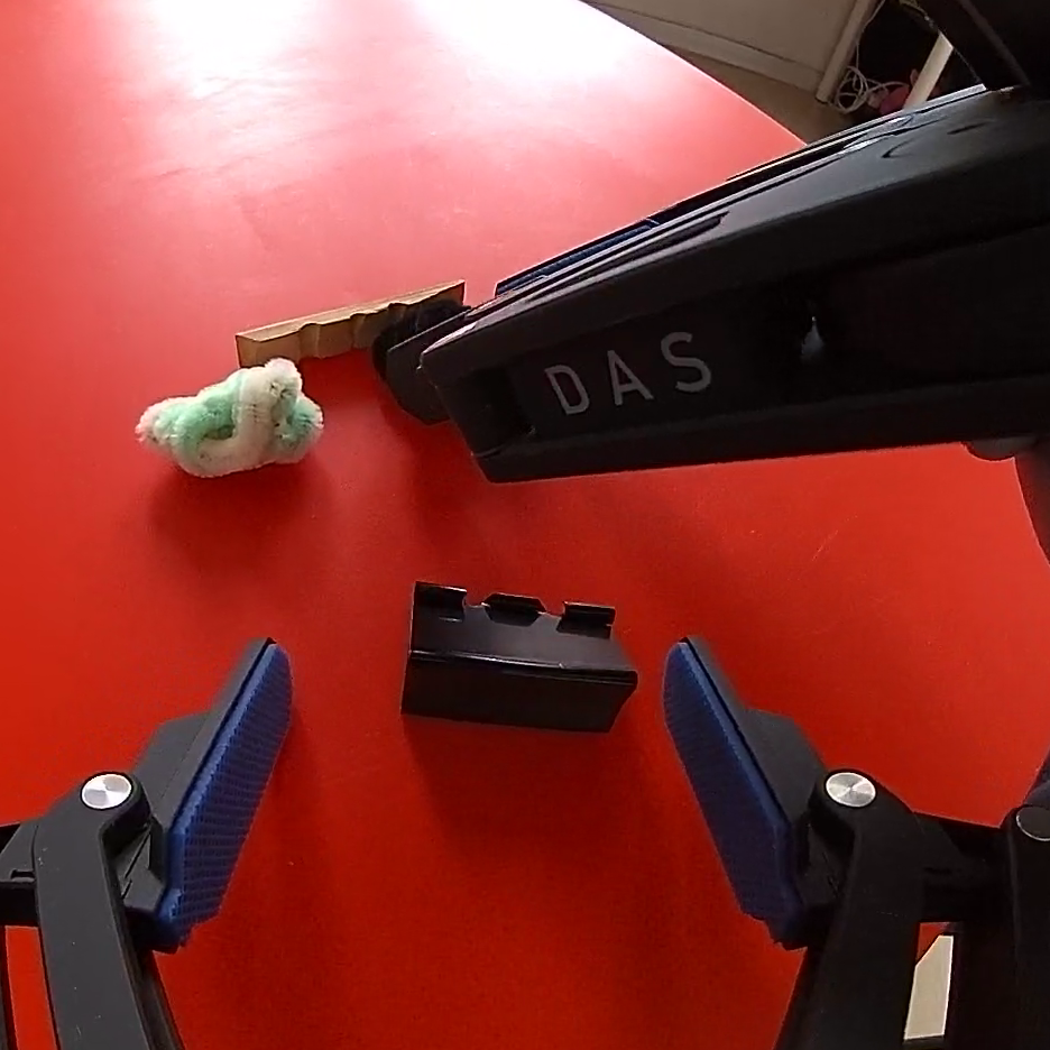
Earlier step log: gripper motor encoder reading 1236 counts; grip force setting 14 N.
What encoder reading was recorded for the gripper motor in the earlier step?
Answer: The recorded gripper motor encoder reading was 1236 counts.
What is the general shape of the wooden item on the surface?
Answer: It is a long, narrow strip with notches along one edge.
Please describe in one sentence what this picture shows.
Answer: The picture shows a robotic gripper with two blue-padded fingers over a red surface on which lie a black notched object, a fuzzy wad and a notched wooden strip, with a dark device marked with lettering reaching in from the right.
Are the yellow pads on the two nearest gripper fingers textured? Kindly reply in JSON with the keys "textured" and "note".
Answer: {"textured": true, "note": "The pads are blue, not yellow."}
Please tell me the depth of the red table near 46,194 as seen from the camera. Measure in cm.
Answer: 19.9 centimeters.
